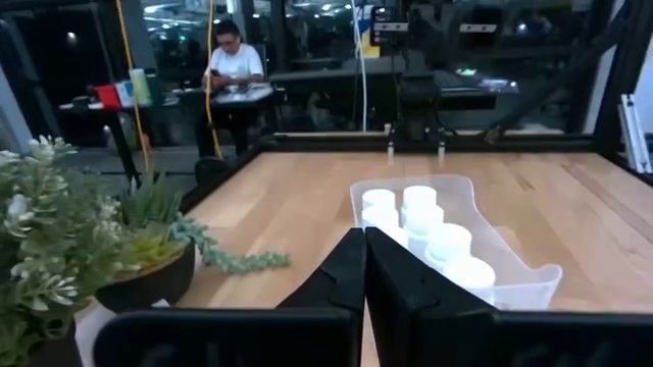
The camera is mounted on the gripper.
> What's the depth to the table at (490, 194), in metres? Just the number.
0.52
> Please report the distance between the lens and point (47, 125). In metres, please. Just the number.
3.44
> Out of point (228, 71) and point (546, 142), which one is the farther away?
point (228, 71)
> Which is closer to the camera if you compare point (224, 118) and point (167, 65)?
point (224, 118)
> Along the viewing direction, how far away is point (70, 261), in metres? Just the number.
0.18
